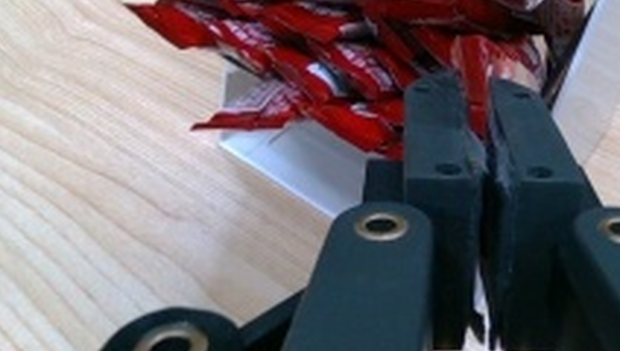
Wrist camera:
As seen in the photo, which lies farther from the camera: the spot at pixel 375,247 or the spot at pixel 165,182?
[A] the spot at pixel 375,247
[B] the spot at pixel 165,182
[B] the spot at pixel 165,182
How far are the spot at pixel 375,247 and the spot at pixel 165,182 from each other?
[A] 5.2 inches
[B] 8.8 inches
[B] 8.8 inches
The spot at pixel 226,279 is how far from the camera?
[A] 2.8 inches
[B] 9.9 inches
[C] 18.5 inches
[D] 5.3 inches
[B] 9.9 inches
What's the distance from my viewpoint to the spot at pixel 343,39?
[A] 25.0 inches
[B] 16.6 inches
[C] 7.3 inches
[D] 11.0 inches
[C] 7.3 inches
Tell me the distance between the spot at pixel 118,247 and the spot at pixel 48,179.
[A] 0.9 inches
[B] 4.3 inches
[C] 0.4 inches
[D] 2.0 inches
[D] 2.0 inches
